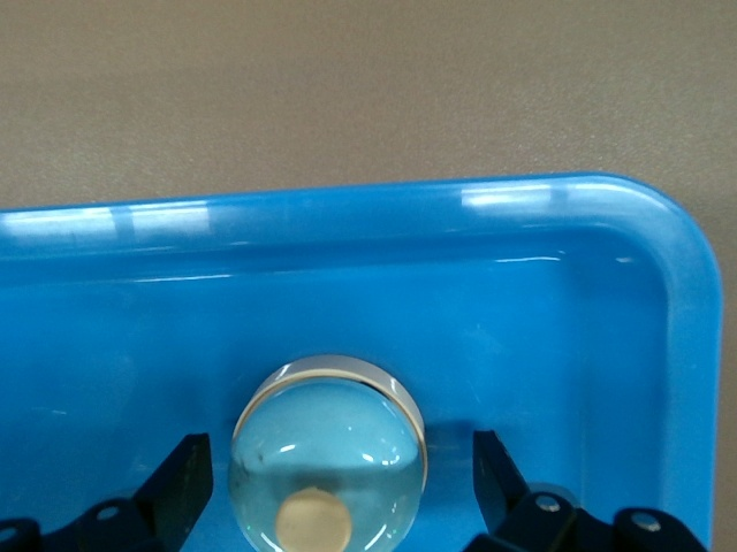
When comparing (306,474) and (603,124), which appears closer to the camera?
(306,474)

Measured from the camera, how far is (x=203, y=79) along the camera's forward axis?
0.462 feet

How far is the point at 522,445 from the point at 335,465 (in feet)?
0.23

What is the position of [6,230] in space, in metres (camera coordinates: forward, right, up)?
(0.116, -0.096, 0.012)

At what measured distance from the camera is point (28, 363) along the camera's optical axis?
15.5cm

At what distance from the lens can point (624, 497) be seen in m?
0.14

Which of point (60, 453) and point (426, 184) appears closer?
point (426, 184)

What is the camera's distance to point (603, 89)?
137 millimetres

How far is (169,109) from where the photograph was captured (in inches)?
5.61

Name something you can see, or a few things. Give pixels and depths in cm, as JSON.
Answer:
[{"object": "round polished metal bell", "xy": [328, 453], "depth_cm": 11.9}]

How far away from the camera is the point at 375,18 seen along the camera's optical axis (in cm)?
13.6

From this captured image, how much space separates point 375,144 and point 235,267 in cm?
6.1

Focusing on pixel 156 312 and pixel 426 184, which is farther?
pixel 156 312

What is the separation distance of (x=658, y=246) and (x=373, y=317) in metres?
0.08

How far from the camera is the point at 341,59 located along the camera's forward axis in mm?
138

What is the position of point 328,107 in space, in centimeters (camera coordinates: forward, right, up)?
(14.1, -1.3, 5.4)

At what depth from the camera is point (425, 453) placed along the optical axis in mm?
143

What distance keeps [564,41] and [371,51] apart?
0.195ft
